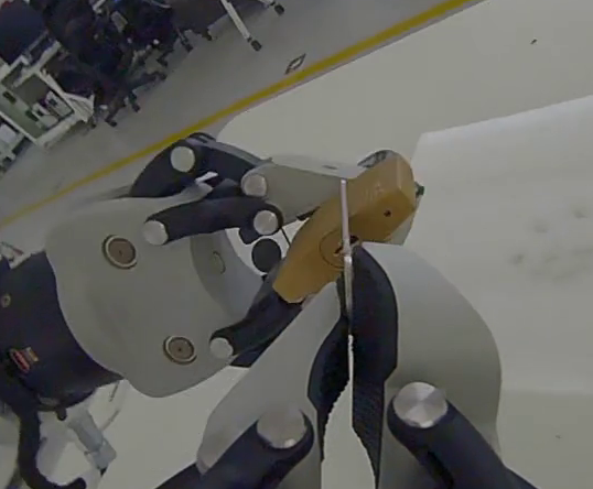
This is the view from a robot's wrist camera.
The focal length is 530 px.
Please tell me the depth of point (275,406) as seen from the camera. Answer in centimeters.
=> 9.0 centimeters
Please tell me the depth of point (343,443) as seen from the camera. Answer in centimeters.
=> 29.3 centimeters
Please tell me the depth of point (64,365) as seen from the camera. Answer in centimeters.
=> 19.3 centimeters
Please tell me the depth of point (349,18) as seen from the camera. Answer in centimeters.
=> 272.6 centimeters
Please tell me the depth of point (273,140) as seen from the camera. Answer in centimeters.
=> 58.5 centimeters
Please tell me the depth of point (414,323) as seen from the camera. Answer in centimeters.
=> 10.0 centimeters
